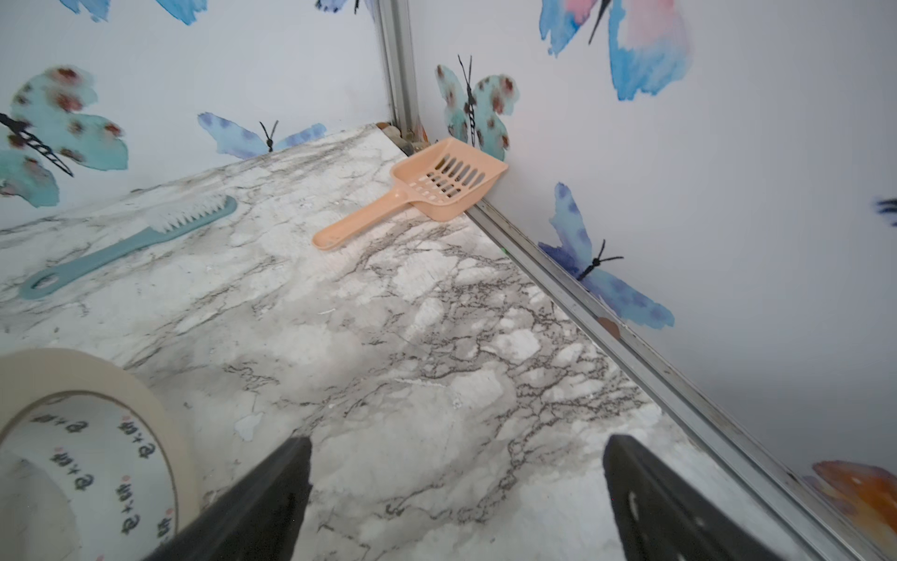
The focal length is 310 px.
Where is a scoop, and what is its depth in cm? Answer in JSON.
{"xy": [444, 180], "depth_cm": 34.1}
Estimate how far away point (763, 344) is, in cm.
19.5
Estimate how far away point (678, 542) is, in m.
0.06
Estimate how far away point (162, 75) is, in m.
0.33
